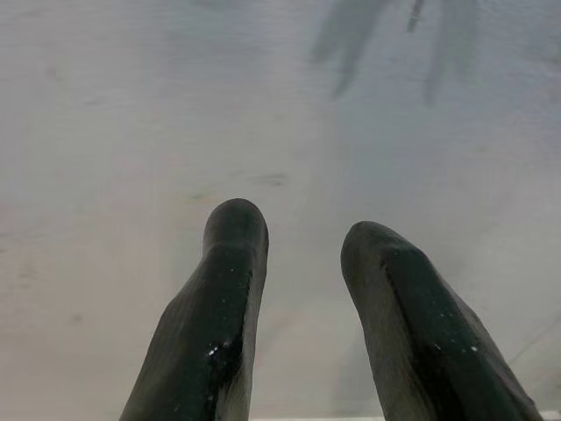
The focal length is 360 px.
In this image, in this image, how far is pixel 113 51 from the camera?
24.7cm

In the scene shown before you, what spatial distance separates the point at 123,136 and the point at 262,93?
0.119 metres

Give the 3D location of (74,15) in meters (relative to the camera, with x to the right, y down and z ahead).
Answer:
(-0.137, -0.130, 0.231)

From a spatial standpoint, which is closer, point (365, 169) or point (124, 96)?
point (124, 96)

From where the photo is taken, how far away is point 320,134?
0.302m

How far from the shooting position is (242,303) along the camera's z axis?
6.1 centimetres

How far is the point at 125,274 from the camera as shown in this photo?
396 mm

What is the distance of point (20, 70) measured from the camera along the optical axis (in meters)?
0.250

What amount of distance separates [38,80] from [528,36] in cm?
36.3

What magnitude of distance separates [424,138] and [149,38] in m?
0.234

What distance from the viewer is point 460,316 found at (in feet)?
0.203

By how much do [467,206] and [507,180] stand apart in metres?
0.044

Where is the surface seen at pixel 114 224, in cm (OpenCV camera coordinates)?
(-16.6, 1.1, 34.8)

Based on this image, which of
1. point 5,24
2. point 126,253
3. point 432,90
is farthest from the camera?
point 126,253

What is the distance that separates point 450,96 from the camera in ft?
0.947

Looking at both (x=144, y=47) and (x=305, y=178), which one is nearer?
(x=144, y=47)

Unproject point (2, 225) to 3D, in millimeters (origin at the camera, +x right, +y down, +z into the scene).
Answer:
(-271, 13, 340)

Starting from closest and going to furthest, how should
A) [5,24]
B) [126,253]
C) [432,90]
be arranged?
[5,24] < [432,90] < [126,253]

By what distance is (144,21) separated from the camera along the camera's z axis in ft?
0.775

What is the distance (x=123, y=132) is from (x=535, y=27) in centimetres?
32.5

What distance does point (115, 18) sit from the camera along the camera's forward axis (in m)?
0.234

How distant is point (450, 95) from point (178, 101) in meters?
0.218

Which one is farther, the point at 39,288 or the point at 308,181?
the point at 39,288
